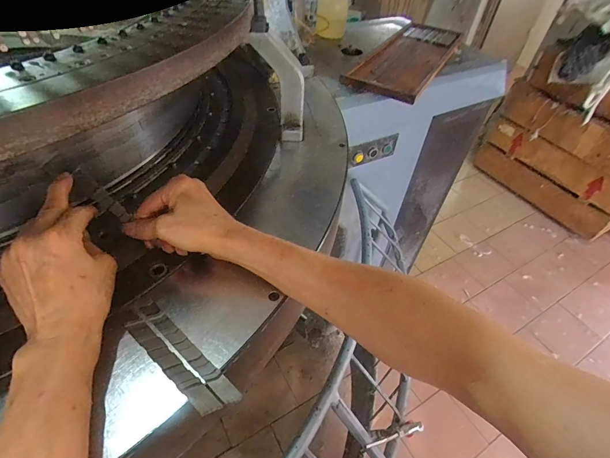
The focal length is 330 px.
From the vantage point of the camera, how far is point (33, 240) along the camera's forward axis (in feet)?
0.872

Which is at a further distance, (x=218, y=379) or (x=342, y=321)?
(x=342, y=321)

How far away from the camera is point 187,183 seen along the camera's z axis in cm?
34.9

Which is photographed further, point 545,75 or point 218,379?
point 545,75

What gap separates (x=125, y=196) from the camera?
1.385ft

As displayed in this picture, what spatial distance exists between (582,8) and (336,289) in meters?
2.290

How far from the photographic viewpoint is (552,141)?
80.57 inches

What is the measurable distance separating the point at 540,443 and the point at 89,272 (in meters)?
0.372

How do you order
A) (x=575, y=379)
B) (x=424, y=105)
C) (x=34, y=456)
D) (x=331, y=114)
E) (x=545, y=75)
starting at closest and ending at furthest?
(x=34, y=456)
(x=575, y=379)
(x=331, y=114)
(x=424, y=105)
(x=545, y=75)

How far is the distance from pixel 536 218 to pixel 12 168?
9.158 feet

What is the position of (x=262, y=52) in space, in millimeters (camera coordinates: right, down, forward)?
(-62, -256, 475)

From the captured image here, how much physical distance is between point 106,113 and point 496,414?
0.388 m

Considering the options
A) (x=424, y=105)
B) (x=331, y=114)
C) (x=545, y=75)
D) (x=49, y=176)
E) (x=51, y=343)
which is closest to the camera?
(x=51, y=343)

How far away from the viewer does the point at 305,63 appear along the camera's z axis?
0.742 meters

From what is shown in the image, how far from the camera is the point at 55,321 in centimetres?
26.6

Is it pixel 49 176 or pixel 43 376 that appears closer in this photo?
pixel 43 376

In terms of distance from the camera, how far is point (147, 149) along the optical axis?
17.94 inches

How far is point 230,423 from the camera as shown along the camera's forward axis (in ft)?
4.336

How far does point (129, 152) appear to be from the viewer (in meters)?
0.419

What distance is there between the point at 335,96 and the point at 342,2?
0.385m

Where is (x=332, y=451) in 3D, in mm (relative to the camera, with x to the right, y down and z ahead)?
(106, 844, 1246)

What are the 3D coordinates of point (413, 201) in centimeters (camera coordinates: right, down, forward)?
(38.6, -9.7, 116.6)

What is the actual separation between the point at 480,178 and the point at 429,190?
1.681 meters
